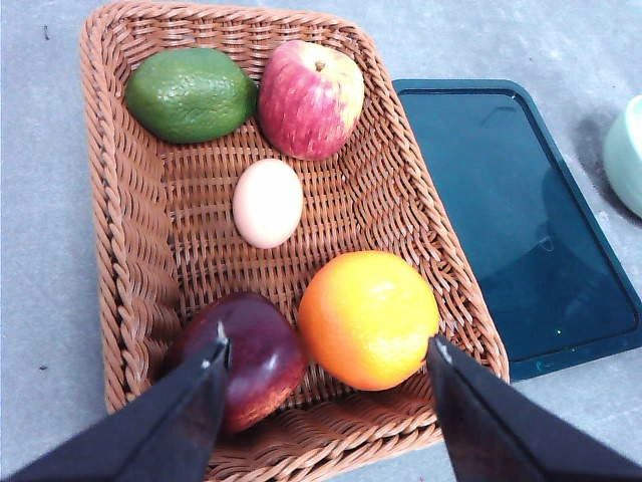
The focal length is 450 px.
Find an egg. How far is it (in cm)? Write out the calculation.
Pixel: (268, 203)
Edges: (267, 159), (267, 248)
Size in pixels = 248 − 159 = 89 px
Real size ≈ 5.6 cm
Distance from the camera = focal length × real size ÷ size in pixels = 450 × 5.6 ÷ 89 = 28.3 cm
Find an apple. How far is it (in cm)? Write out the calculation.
Pixel: (310, 98)
Edges: (291, 156), (327, 47)
Size in pixels = √((327 − 291)² + (156 − 47)²) = 115 px
Real size ≈ 7.6 cm
Distance from the camera = focal length × real size ÷ size in pixels = 450 × 7.6 ÷ 115 = 29.7 cm
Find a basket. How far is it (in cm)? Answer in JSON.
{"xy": [130, 251], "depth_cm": 22.7}
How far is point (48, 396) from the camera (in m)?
0.24
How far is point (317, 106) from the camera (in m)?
0.28
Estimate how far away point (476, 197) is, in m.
0.39
